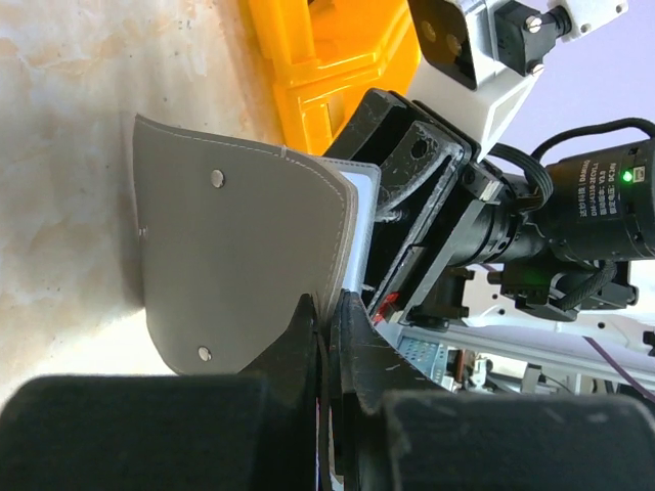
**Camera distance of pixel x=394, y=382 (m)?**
Approximately 0.080m

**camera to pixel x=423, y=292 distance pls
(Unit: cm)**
Approximately 21.8cm

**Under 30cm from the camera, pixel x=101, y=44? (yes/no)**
Yes

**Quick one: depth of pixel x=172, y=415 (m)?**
Approximately 0.032m

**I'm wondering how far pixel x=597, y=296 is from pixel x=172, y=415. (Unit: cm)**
Approximately 31.6cm

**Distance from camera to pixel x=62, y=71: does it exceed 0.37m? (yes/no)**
No

